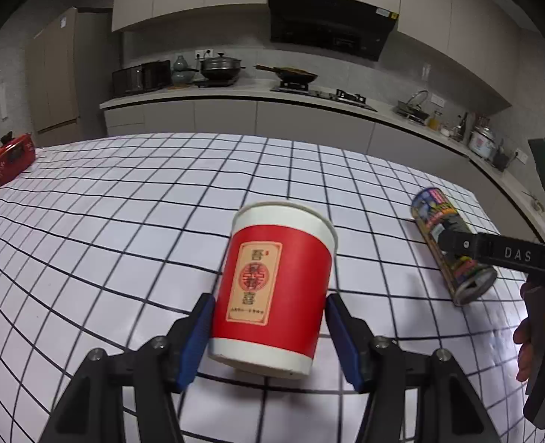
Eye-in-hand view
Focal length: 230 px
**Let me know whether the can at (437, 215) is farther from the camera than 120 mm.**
yes

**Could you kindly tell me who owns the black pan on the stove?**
I'm sorry, but the photo can't show who owns the pan.

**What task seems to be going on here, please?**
Picking up a paper cup

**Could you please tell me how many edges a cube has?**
A cube has 12 edges.

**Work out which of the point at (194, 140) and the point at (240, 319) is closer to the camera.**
The point at (240, 319) is closer to the camera.

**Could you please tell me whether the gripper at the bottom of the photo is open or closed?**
Open, around the cup

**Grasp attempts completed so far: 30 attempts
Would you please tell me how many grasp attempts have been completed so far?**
So far, 30 grasp attempts have been completed.

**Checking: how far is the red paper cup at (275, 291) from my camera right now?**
Looks like 93 mm.

